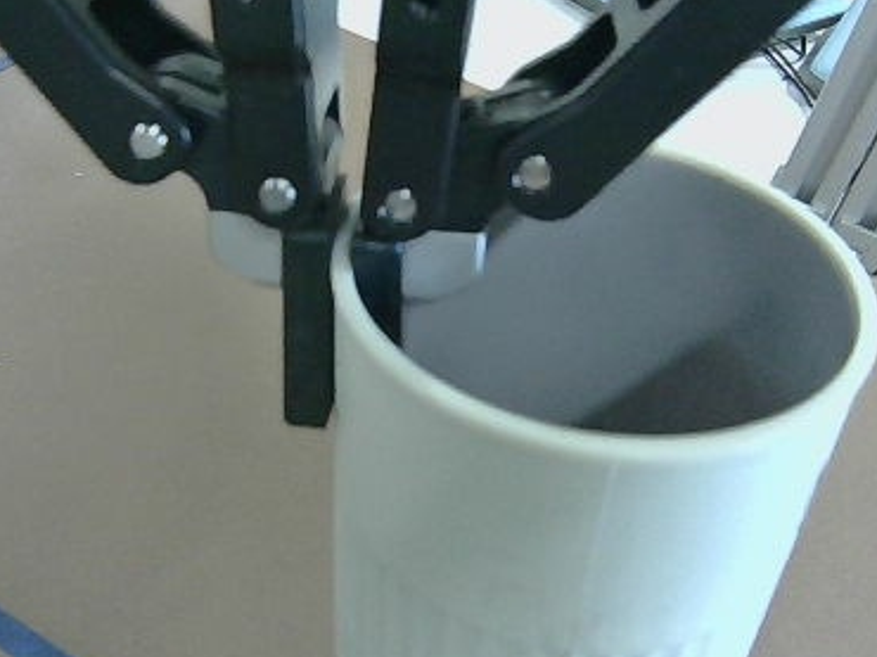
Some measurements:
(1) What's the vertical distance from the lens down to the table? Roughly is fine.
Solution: 31 centimeters
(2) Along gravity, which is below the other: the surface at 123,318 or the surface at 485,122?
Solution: the surface at 123,318
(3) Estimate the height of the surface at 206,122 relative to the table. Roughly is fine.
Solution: 23 centimeters
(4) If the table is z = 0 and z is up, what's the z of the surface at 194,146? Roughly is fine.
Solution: 23 centimeters
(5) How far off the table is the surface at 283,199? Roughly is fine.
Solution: 22 centimeters
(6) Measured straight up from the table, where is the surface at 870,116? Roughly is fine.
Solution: 8 centimeters
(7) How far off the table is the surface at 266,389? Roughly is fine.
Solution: 0 centimeters
